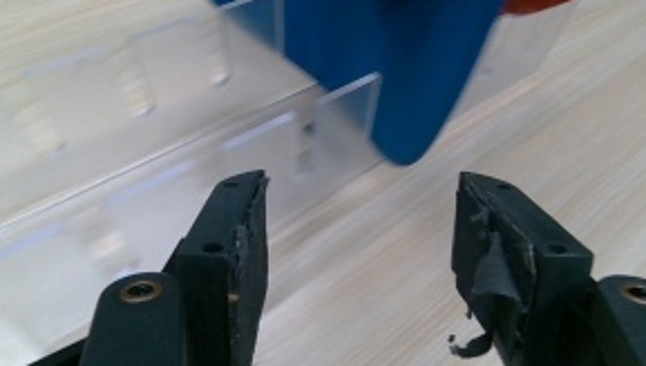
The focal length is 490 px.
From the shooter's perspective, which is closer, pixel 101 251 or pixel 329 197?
pixel 101 251

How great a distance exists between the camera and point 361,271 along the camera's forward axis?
20.9 centimetres

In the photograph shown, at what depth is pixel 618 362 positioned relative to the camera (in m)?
0.061

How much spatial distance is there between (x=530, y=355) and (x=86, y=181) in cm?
19.6

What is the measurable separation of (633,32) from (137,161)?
0.349 m

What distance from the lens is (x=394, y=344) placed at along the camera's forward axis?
19.1cm

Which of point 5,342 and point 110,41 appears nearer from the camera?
point 5,342

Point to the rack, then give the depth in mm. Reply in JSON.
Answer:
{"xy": [184, 63], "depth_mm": 204}

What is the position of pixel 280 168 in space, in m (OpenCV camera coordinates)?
(-0.016, -0.005, 0.185)

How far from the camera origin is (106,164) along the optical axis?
214 mm

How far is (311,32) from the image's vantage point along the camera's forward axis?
0.216 meters

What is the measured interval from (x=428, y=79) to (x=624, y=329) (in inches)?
4.44

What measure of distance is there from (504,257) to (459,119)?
0.200m

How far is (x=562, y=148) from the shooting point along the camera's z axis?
0.268m

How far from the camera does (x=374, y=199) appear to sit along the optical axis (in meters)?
0.233

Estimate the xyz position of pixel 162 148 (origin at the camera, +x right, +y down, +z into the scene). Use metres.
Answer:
(-0.076, -0.016, 0.230)

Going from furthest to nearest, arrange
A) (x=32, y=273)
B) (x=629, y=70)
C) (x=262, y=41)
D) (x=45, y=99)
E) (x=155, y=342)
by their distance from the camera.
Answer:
(x=629, y=70), (x=262, y=41), (x=45, y=99), (x=32, y=273), (x=155, y=342)

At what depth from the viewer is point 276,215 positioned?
0.701ft
